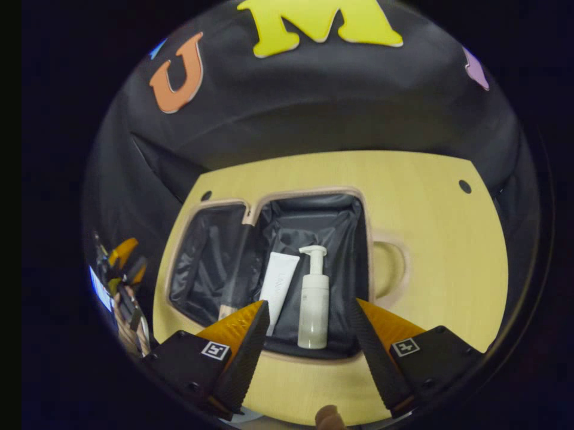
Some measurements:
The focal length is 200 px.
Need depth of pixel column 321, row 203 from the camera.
14.0 inches.
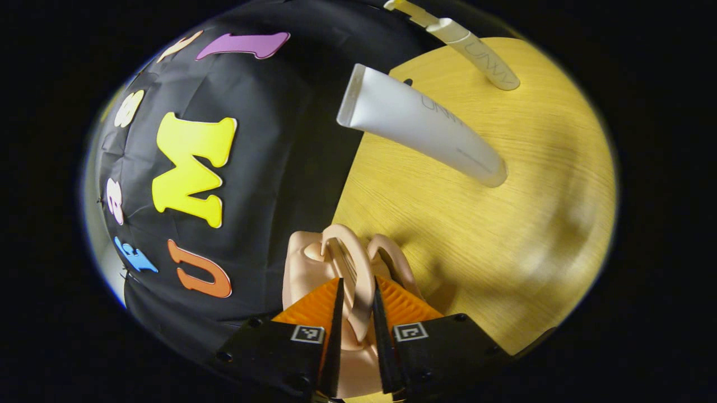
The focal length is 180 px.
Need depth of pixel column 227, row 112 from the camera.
12.4 inches.
